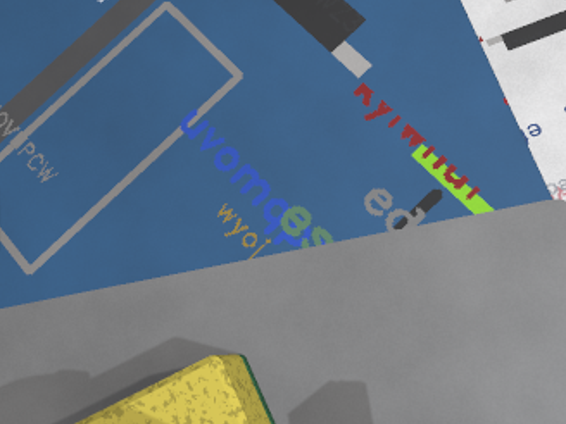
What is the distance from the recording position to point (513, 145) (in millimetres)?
218

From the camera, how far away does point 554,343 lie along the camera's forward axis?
20.3 cm

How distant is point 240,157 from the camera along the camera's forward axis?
23.4 centimetres

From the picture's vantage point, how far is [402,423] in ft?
0.674

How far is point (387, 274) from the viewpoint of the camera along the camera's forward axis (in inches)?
8.51

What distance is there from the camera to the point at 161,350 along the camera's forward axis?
22.3 centimetres

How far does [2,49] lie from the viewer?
0.260m

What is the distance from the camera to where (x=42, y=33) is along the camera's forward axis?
0.259 metres
